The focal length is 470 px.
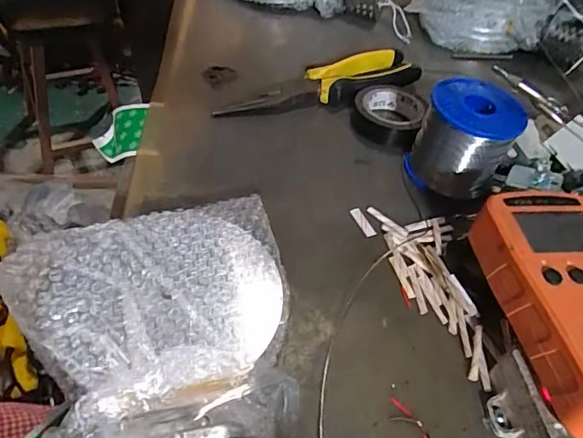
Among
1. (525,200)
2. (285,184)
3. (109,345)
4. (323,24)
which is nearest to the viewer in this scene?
(109,345)

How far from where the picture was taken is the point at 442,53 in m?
0.509

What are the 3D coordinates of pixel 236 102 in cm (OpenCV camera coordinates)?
(-4.5, -9.5, 38.5)

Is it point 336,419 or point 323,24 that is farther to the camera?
point 323,24

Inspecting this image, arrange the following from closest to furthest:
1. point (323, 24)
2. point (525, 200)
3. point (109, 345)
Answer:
1. point (109, 345)
2. point (525, 200)
3. point (323, 24)

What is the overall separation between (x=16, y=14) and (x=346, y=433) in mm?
1048

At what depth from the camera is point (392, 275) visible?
0.991ft

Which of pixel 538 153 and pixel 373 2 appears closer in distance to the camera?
pixel 538 153

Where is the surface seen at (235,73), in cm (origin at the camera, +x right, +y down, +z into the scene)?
(-5.0, -13.0, 42.4)

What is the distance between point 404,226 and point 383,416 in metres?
0.133

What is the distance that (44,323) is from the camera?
22.3 cm

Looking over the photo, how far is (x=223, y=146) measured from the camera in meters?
0.362

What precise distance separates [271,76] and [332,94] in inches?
2.51

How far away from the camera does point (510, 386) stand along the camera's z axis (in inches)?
9.47

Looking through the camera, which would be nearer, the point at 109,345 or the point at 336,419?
the point at 109,345

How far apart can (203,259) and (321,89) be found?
0.206 m

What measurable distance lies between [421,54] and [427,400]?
1.226 feet

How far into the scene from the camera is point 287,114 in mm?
400

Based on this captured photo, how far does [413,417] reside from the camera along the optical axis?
0.244 metres

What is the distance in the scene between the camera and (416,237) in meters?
0.321

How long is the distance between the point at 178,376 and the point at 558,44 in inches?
19.44

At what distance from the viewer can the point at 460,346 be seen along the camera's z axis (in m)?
0.273

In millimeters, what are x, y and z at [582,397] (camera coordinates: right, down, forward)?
(121, 74, 197)
